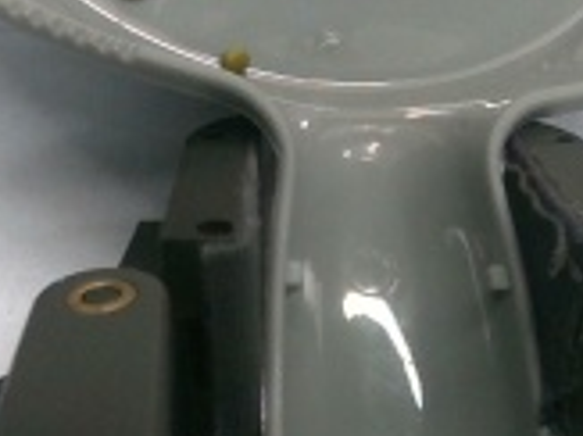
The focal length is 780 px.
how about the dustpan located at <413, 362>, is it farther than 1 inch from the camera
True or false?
true
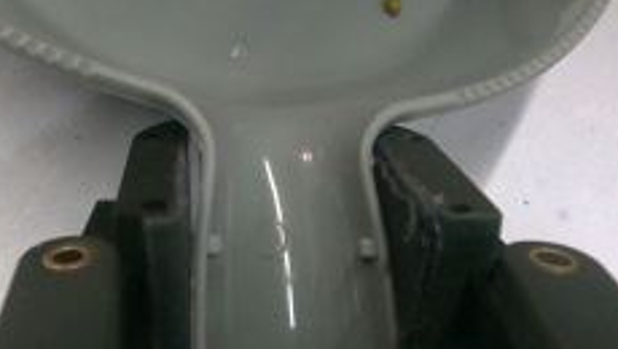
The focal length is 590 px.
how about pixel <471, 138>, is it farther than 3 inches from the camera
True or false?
true
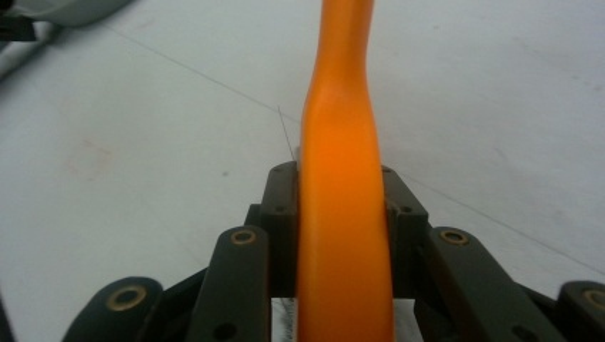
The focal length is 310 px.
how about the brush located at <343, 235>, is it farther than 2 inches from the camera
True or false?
true
